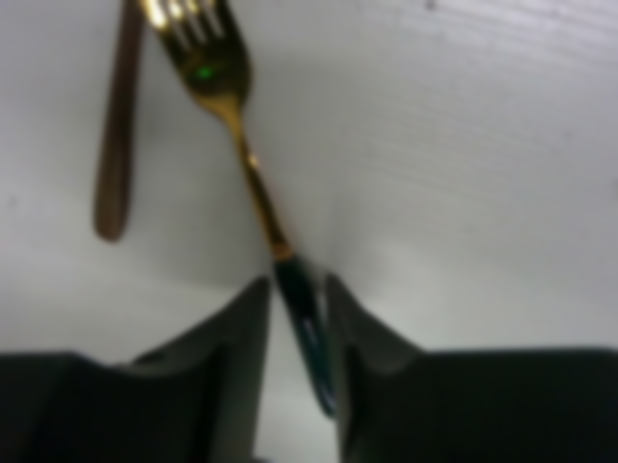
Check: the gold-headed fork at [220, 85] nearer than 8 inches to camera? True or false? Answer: true
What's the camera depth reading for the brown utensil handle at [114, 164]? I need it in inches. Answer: 5.3 inches
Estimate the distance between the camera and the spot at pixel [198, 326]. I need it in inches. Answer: 3.7 inches
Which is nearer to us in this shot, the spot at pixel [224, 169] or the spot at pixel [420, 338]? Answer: the spot at pixel [224, 169]
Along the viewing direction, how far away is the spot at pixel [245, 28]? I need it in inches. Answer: 4.5 inches
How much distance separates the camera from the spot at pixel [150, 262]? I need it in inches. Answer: 6.1 inches
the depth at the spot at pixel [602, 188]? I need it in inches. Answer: 5.0 inches
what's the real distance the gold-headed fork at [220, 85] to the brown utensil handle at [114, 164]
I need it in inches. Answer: 1.9 inches
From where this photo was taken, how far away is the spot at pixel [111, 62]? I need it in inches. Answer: 4.8 inches
